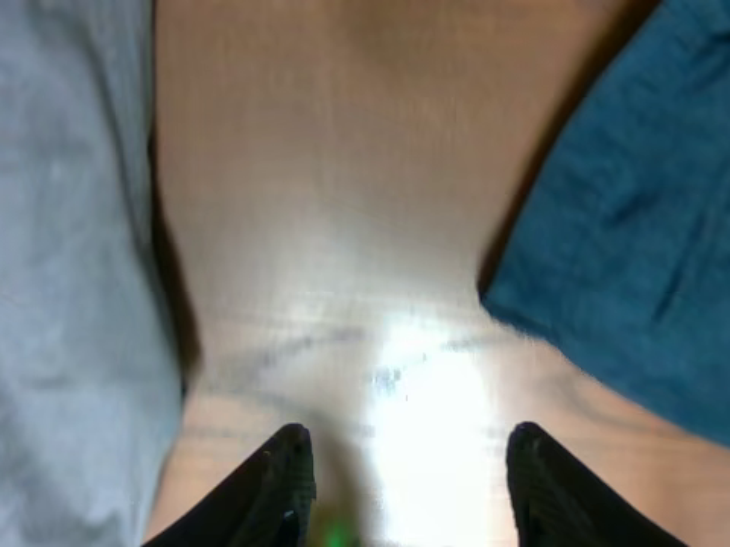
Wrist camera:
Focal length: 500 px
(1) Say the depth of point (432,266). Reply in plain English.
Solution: In this image, the depth of point (432,266) is roughly 0.282 m.
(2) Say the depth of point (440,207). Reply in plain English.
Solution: In this image, the depth of point (440,207) is roughly 0.272 m.
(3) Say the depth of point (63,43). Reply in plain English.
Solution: In this image, the depth of point (63,43) is roughly 0.217 m.
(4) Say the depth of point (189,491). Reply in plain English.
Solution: In this image, the depth of point (189,491) is roughly 0.331 m.
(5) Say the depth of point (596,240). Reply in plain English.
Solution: In this image, the depth of point (596,240) is roughly 0.258 m.
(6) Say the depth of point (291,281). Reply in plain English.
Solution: In this image, the depth of point (291,281) is roughly 0.287 m.
